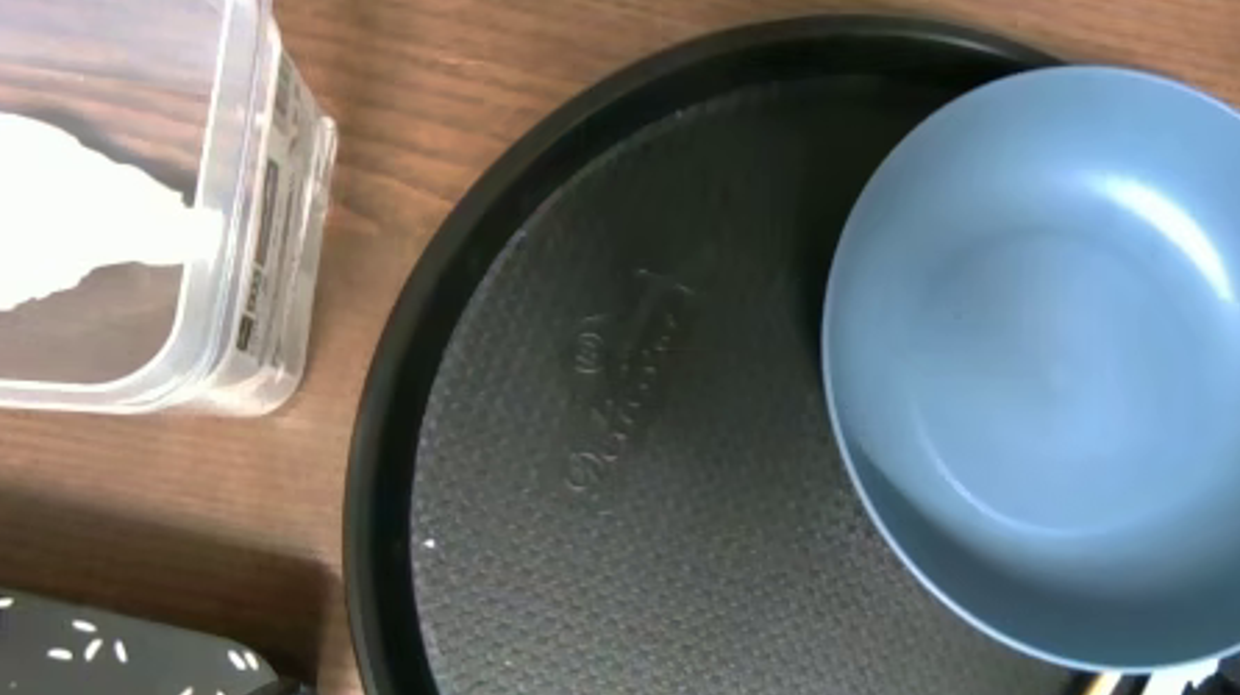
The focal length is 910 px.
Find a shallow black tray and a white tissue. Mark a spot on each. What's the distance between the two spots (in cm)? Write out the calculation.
Shallow black tray: pixel (512, 551), depth ≈ 30.7 cm
White tissue: pixel (23, 209), depth ≈ 27.4 cm
Difference across the image ≈ 17.9 cm
Depth difference = 30.7 - 27.4 = 3.3 cm
Total distance = √(difference across the image² + depth difference²) = √(17.9² + 3.3²) = 18.2 cm
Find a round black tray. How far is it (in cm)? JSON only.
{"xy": [932, 56], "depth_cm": 33.8}
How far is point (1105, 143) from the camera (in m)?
0.327
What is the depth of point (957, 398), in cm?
33.2
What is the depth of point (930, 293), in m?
0.334
